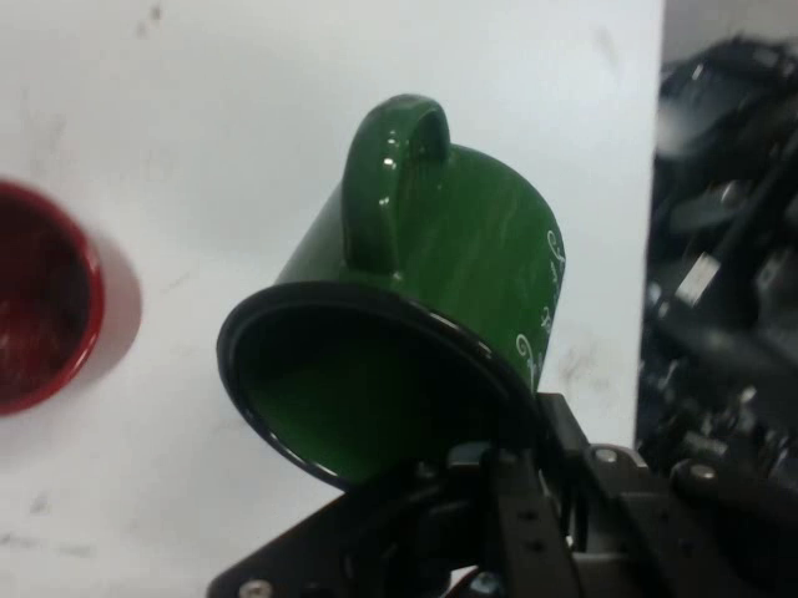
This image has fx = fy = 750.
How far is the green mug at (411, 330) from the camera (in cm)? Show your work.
Real size ≈ 9.7 cm
Endpoints: (314, 473), (519, 175)
Size in pixels = √((519 - 314)² + (473 - 175)²) = 362 px
Depth = focal length · real size / size in pixels = 750 · 9.7 / 362 = 20.1 cm
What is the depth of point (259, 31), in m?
0.414
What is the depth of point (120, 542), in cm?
38.5
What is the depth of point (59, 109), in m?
0.401
